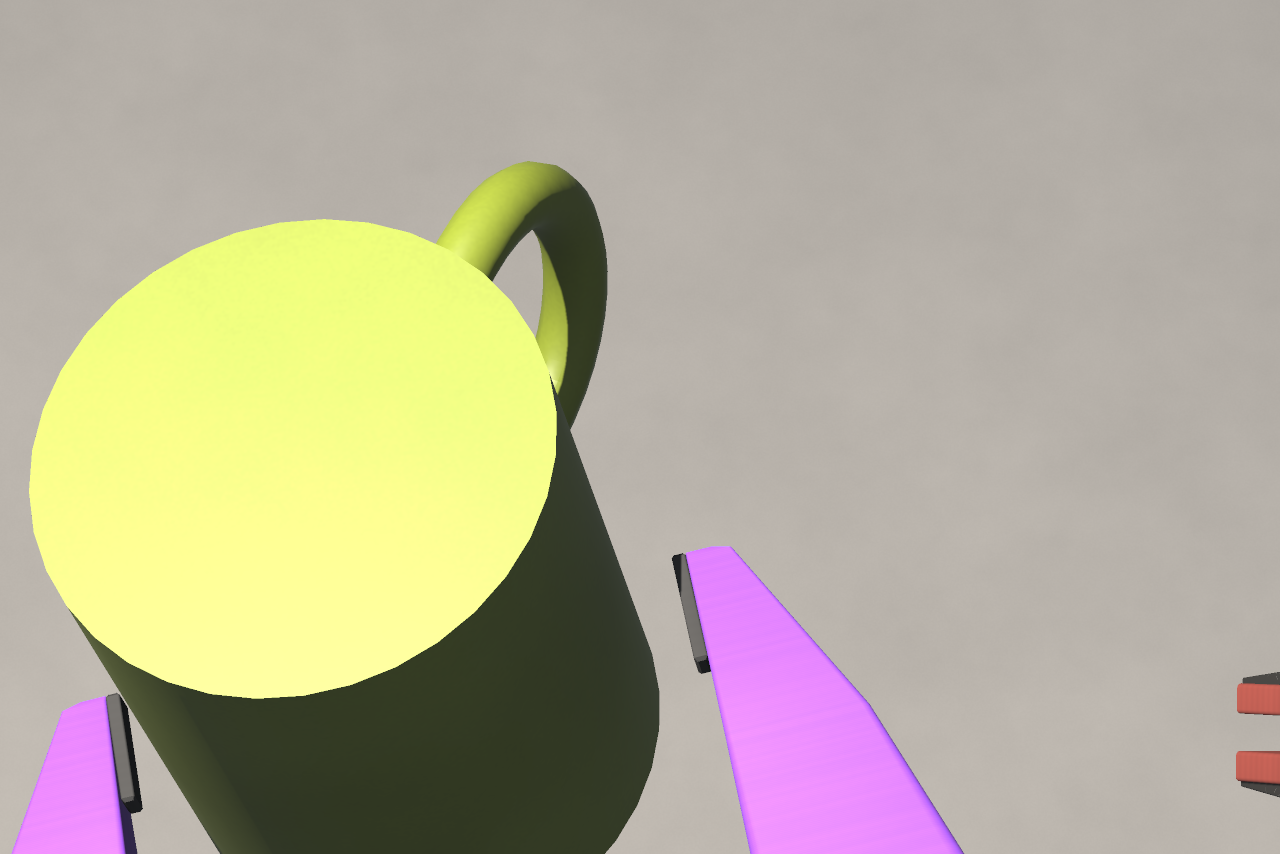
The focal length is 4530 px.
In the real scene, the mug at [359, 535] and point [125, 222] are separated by 4.5 feet, point to point.
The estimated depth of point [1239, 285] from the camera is 6.3 feet.
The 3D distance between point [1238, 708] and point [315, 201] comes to 3.5 feet.
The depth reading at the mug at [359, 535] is 2.0 feet.
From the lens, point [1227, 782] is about 6.0 feet away.
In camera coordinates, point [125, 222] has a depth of 6.4 feet.
